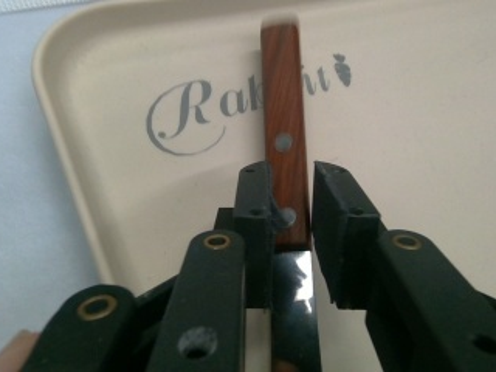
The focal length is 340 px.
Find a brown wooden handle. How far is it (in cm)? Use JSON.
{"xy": [281, 48], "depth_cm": 11.5}
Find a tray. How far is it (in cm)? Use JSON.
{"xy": [447, 120], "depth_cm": 16.3}
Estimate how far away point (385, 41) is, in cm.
17.8
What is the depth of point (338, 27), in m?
0.174
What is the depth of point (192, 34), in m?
0.147
